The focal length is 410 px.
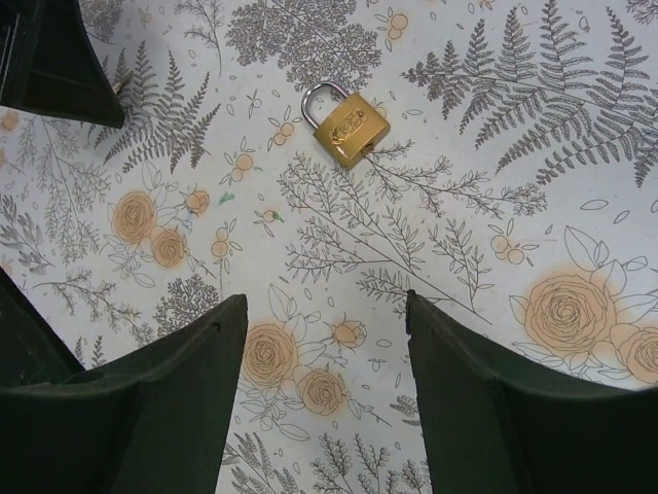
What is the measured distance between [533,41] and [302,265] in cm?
18.3

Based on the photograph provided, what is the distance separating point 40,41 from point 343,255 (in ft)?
0.699

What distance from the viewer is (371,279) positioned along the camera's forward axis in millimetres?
238

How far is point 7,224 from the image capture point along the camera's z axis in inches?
13.49

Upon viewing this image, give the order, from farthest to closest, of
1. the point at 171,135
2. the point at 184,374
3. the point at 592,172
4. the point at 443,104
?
the point at 171,135, the point at 443,104, the point at 592,172, the point at 184,374

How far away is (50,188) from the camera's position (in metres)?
0.330

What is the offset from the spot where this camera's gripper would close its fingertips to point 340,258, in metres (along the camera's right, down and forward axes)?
(0.008, -0.015, 0.096)

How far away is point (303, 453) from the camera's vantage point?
0.790ft

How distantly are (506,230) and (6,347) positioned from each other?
1.286 feet

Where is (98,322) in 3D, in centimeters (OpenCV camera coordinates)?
(-17.4, 5.3, 30.1)

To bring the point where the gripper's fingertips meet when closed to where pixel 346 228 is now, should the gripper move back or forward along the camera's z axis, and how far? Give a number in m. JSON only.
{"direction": "forward", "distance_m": 0.097}

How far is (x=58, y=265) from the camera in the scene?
1.048 ft

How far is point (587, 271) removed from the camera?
0.203 metres

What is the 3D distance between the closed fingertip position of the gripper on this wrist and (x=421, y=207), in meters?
0.109

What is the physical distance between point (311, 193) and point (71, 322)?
215 millimetres

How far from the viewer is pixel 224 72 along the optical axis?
0.286m

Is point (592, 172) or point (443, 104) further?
point (443, 104)

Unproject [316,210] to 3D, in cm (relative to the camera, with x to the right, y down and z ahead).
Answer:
(-0.8, -2.6, 25.4)

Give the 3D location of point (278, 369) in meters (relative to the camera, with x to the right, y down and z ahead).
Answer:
(-0.032, 0.074, 0.251)

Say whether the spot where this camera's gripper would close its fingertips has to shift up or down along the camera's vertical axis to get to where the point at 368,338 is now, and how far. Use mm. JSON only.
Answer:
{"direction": "down", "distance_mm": 31}

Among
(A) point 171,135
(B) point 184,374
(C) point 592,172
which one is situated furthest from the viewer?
(A) point 171,135

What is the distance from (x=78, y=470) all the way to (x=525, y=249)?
21.3cm

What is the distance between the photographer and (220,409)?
0.114 meters

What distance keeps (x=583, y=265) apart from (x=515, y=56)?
0.121 metres

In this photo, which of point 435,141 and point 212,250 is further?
point 212,250

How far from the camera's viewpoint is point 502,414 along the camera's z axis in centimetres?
6.6
